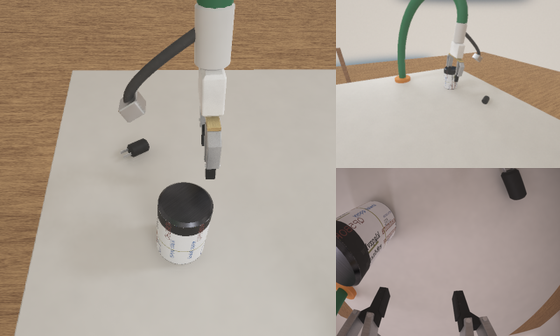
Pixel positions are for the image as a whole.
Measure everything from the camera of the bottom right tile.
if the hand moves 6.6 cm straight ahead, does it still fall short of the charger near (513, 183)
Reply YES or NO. NO
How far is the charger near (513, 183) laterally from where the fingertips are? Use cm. 11.0 to the right
